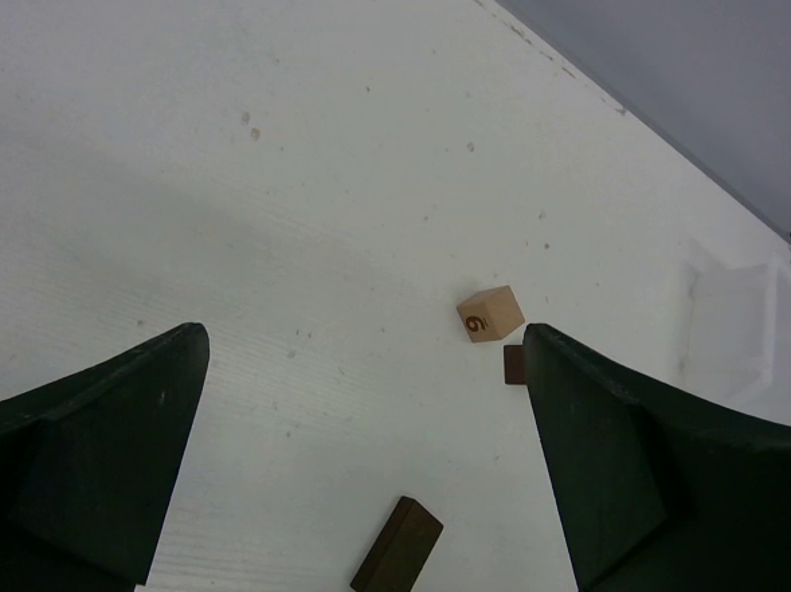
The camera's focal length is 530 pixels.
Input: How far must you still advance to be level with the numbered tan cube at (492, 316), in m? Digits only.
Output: 0.140
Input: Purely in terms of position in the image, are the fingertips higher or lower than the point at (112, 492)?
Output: higher
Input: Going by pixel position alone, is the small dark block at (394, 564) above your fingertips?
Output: no
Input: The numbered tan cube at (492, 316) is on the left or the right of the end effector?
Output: right
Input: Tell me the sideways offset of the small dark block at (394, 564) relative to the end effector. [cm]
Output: 1.1 right
